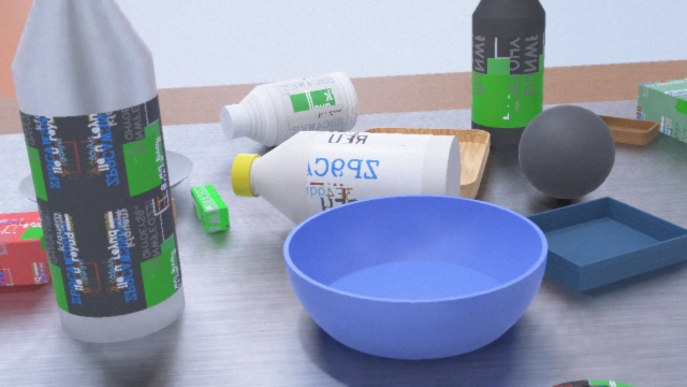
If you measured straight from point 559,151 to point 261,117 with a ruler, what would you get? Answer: 276mm
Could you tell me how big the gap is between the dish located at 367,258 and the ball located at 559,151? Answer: 96mm
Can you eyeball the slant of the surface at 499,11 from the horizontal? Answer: 59 deg
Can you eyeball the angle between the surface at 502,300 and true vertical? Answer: 7 deg
